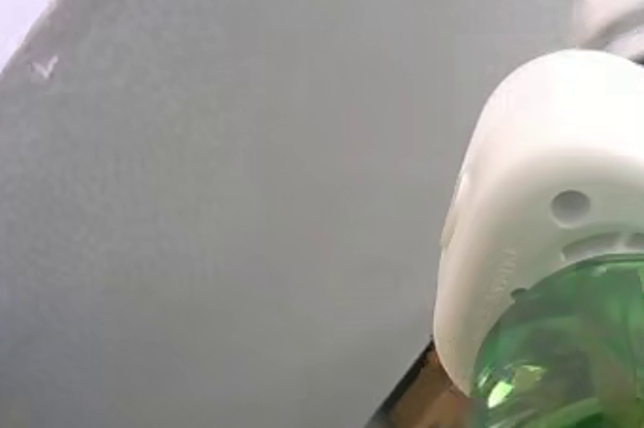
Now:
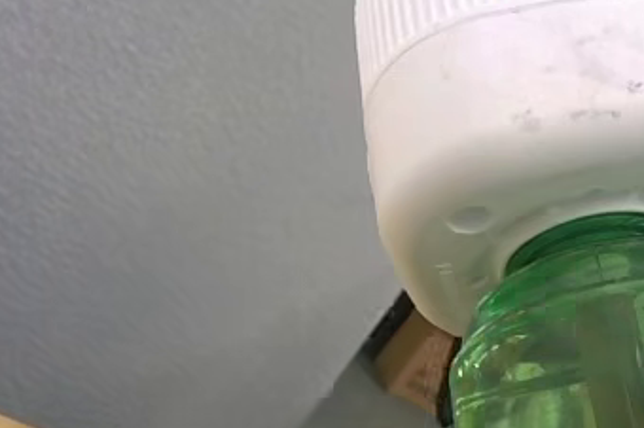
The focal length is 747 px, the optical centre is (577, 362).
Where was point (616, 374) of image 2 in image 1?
moved
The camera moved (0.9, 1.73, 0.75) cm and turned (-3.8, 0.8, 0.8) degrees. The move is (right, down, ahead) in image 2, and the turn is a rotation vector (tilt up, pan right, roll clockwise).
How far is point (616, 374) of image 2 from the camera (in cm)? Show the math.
Match in image 1: it moved, so can't triangulate
Estimated depth ~ 7.8 cm
